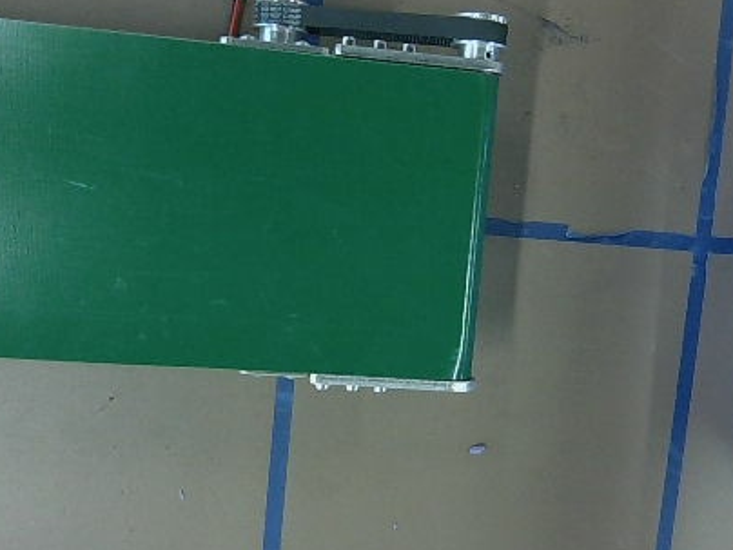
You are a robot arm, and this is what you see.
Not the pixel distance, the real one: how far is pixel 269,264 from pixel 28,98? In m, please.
The segment joining pixel 269,264 and pixel 28,98 has a length of 0.126 metres.
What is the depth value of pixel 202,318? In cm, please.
The depth of pixel 202,318 is 39.2 centimetres.
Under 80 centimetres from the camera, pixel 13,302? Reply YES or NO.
YES.
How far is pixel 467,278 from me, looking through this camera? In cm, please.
The z-distance from the camera to pixel 467,278 is 40.2 centimetres.
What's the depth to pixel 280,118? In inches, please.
In this image, the depth of pixel 280,118 is roughly 15.1 inches.
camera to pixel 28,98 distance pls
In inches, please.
Pixel 28,98 appears at a camera distance of 14.8 inches.
